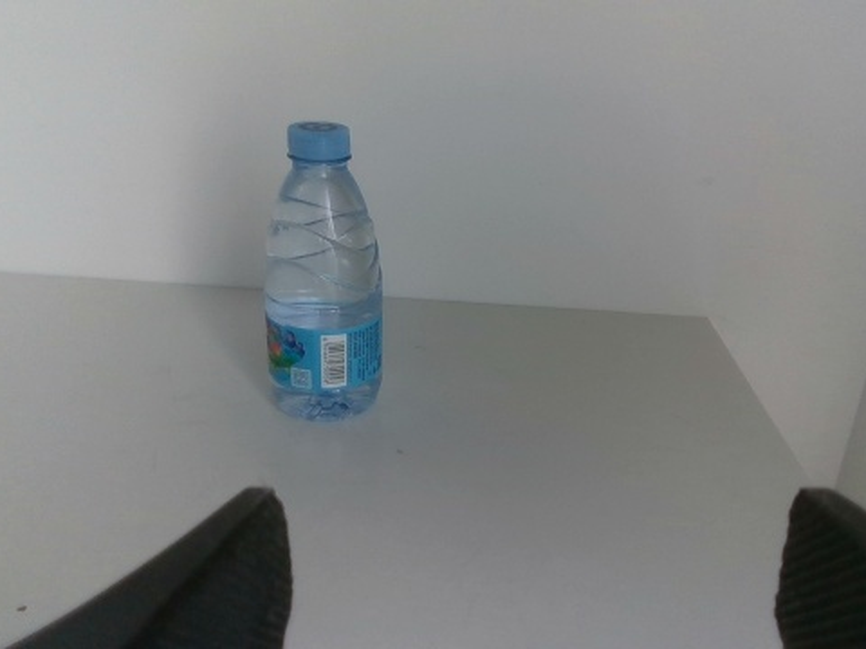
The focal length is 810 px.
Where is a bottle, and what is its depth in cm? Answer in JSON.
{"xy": [323, 273], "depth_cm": 45.9}
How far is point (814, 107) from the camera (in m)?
0.61
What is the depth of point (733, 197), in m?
0.64
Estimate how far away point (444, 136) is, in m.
0.62
